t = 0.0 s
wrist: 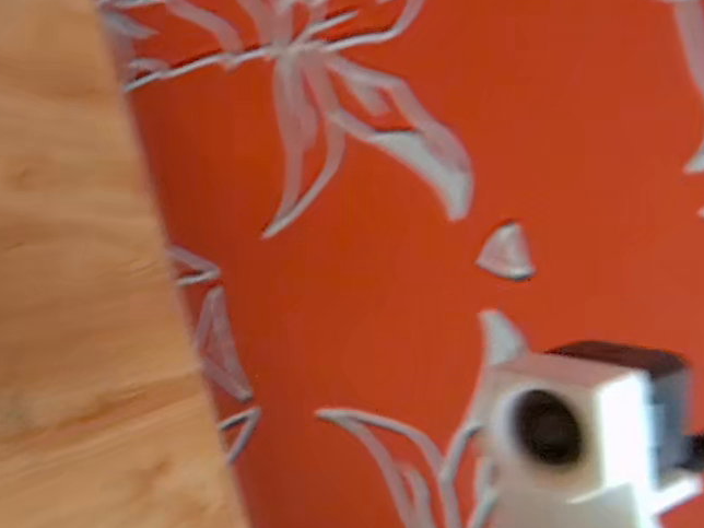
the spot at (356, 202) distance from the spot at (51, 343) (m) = 0.311
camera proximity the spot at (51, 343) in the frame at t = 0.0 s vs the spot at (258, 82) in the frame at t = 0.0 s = spot at (51, 343) in the frame at t = 0.0 s
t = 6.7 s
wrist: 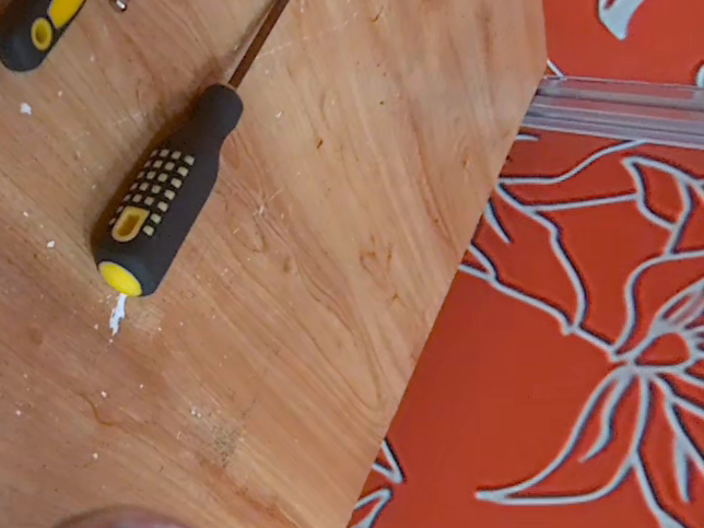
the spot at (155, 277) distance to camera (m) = 0.270
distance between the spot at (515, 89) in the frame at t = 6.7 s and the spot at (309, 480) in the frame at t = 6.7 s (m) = 0.357
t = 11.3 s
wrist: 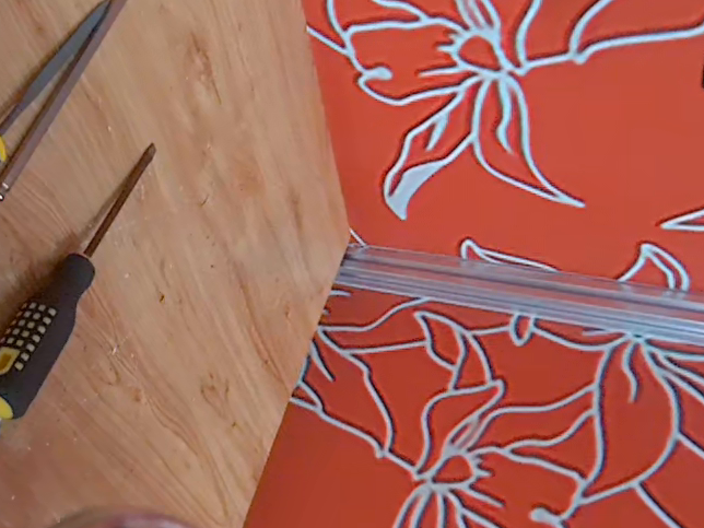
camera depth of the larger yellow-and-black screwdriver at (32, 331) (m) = 0.325
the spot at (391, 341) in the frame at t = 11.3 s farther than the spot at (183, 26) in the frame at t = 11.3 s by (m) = 0.409
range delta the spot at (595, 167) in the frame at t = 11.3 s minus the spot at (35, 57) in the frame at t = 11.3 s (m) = 0.408
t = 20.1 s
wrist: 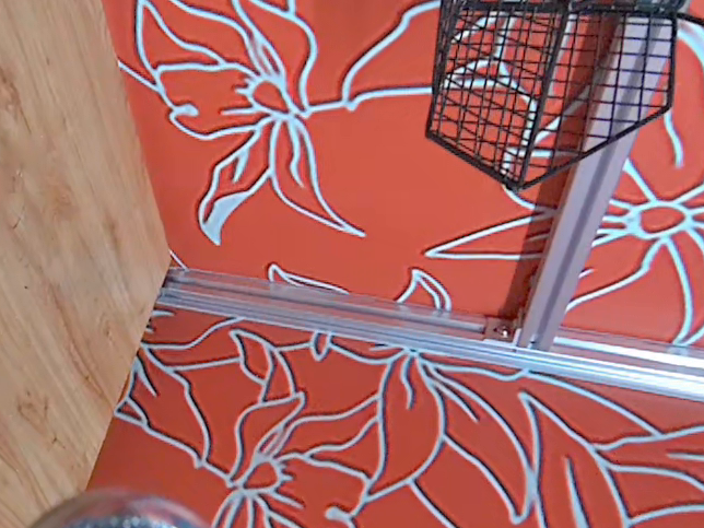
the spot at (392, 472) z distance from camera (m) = 0.788
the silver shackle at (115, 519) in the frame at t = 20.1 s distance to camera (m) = 0.079
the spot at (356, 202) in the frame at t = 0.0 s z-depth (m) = 0.691
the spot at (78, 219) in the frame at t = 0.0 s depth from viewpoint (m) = 0.548
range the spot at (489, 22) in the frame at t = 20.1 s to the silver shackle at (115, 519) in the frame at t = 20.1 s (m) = 0.556
